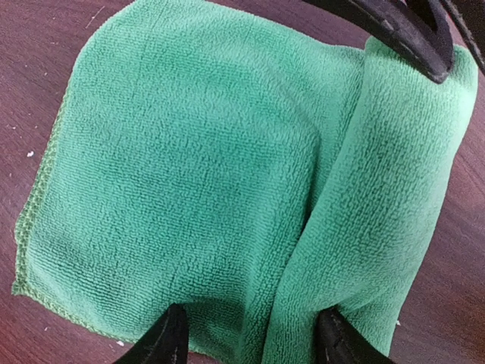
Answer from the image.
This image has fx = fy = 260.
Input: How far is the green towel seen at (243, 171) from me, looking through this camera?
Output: 97 millimeters.
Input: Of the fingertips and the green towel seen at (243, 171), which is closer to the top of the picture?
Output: The green towel seen at (243, 171).
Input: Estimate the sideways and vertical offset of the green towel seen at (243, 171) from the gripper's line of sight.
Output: Left: 3 millimeters, up: 51 millimeters.
